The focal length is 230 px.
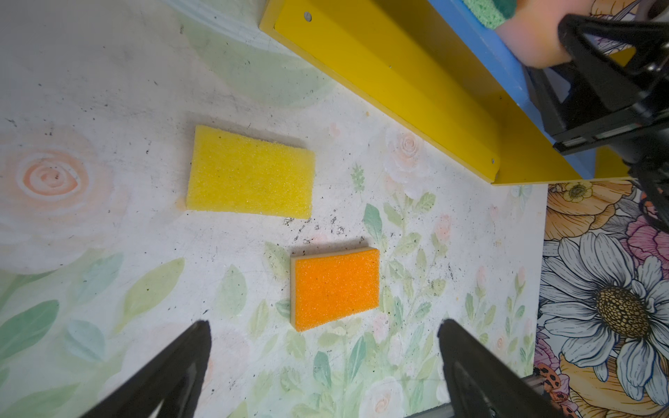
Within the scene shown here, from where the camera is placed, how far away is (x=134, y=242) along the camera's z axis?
0.192m

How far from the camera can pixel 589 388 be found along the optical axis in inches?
22.61

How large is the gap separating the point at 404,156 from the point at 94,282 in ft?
1.193

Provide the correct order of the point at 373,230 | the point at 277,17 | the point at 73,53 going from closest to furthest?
1. the point at 73,53
2. the point at 277,17
3. the point at 373,230

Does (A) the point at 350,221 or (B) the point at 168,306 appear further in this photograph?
(A) the point at 350,221

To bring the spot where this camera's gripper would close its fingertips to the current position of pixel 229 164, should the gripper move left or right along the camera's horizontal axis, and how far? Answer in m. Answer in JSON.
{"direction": "left", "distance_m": 0.085}

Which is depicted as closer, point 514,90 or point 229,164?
point 229,164

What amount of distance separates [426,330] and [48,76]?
0.504 m

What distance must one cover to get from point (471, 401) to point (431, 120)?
361mm

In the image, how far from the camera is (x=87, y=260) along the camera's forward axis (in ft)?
0.582

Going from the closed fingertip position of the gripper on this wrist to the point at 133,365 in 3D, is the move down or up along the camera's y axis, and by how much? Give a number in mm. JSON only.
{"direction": "down", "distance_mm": 75}

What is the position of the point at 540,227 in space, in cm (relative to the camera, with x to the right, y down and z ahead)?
(56.8, 6.6, 62.1)

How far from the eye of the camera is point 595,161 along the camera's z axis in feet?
1.203

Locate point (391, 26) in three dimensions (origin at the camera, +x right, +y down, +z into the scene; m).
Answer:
(0.090, -0.224, 0.322)

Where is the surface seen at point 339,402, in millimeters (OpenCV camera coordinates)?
(17, 236, 294)

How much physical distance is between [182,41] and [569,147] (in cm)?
38.2

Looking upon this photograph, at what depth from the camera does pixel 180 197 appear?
8.19 inches

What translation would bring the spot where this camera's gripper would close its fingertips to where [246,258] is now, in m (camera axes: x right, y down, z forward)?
(-0.079, 0.003, 0.143)

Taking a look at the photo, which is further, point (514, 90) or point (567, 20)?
point (514, 90)

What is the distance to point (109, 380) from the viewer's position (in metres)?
0.184

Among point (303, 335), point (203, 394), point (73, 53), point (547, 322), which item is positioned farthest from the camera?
point (547, 322)

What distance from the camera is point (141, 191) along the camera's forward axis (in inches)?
7.63

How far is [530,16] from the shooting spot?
0.187m

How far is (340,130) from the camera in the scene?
29.5 centimetres

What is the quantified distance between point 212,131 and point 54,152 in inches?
4.14

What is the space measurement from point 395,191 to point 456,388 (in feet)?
0.906

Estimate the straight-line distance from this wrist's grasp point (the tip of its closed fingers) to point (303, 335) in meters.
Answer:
0.200
